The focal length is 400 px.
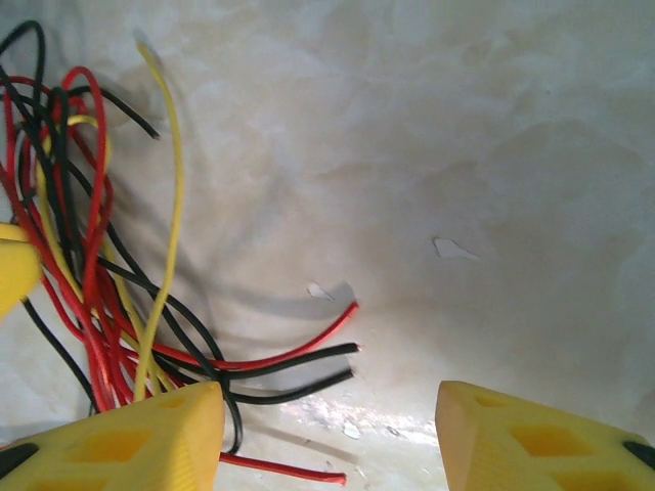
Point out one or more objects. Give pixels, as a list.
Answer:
- cables [92, 256]

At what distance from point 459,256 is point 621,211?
50 mm

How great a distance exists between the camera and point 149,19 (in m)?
0.182

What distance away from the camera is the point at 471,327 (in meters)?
0.138

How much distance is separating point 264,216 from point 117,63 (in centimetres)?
10.8

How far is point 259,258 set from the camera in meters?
0.165

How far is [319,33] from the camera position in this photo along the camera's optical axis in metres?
0.154

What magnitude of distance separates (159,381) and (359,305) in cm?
8.9

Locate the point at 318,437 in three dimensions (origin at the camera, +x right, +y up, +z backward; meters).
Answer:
(-0.004, -0.074, -0.158)

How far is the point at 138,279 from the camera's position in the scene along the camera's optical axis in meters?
0.171

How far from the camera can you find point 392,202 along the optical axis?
0.481 feet

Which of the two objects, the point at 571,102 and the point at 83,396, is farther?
the point at 83,396

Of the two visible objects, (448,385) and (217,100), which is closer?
(448,385)

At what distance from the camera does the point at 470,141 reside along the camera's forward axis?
13.7 centimetres

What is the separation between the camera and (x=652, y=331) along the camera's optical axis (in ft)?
0.396

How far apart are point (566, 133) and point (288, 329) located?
4.74 inches

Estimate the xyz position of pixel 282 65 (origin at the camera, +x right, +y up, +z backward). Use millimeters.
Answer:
(-18, 73, -160)
